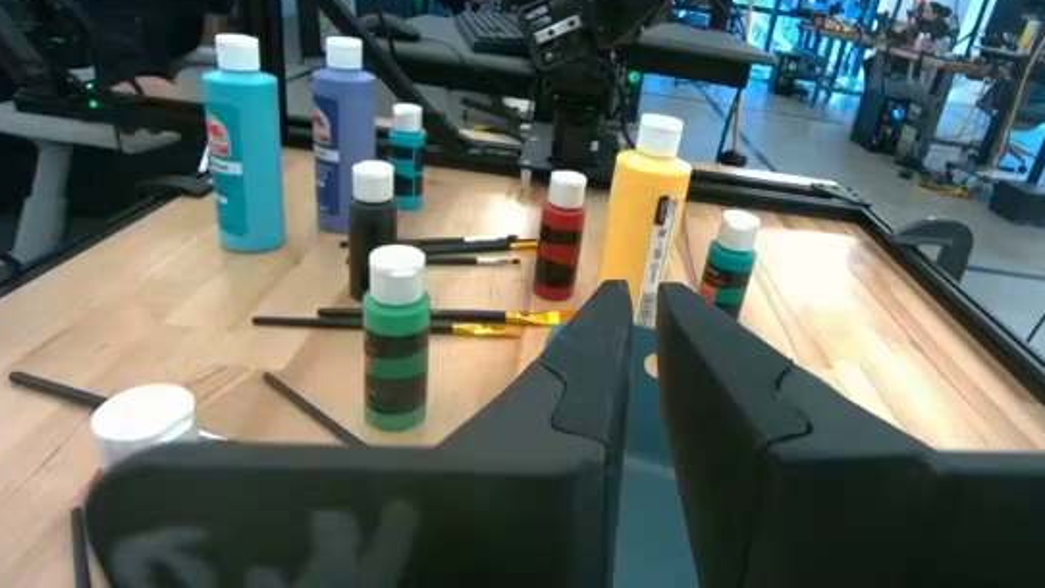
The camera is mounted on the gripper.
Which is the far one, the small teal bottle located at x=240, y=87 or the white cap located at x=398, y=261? Of the small teal bottle located at x=240, y=87 and the white cap located at x=398, y=261, the more distant from the viewpoint is the small teal bottle.
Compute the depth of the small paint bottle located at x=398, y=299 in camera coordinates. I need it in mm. The range from the camera to the small paint bottle located at x=398, y=299 is 308 mm.
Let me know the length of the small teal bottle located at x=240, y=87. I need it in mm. Judging from the image, the small teal bottle located at x=240, y=87 is about 163 mm long.
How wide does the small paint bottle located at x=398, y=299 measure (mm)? The small paint bottle located at x=398, y=299 measures 31 mm across.
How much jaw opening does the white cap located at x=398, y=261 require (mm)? The span of the white cap located at x=398, y=261 from edge to edge is 25 mm.
